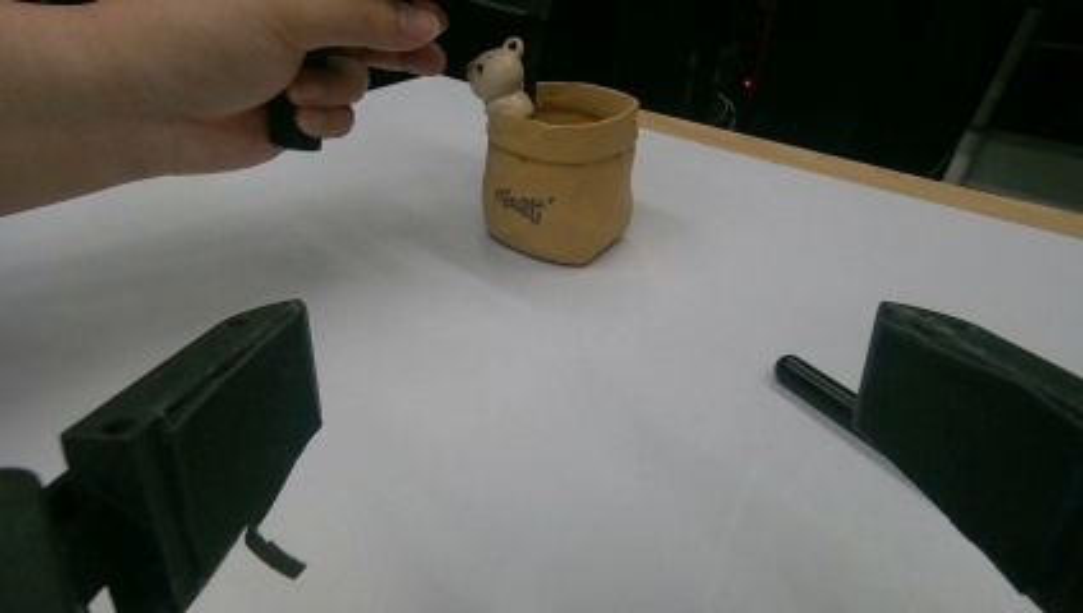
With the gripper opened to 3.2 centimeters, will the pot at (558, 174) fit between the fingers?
nope
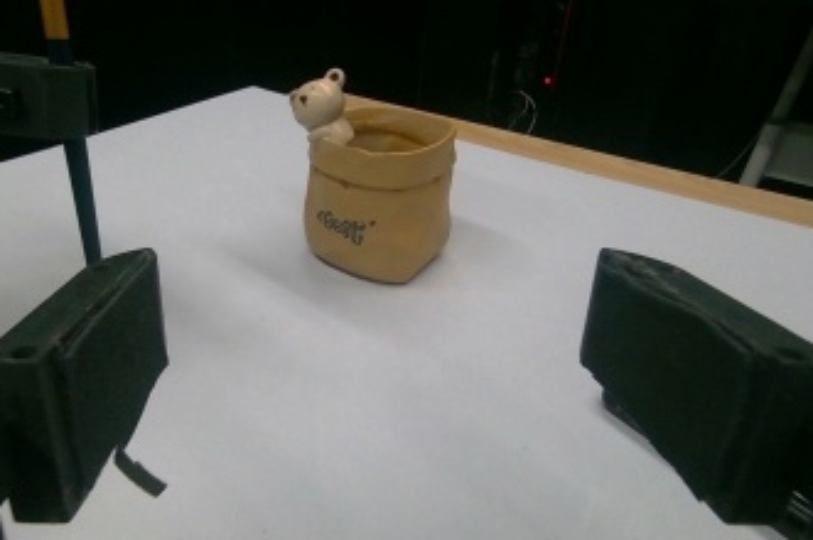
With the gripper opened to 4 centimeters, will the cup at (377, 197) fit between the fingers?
nope
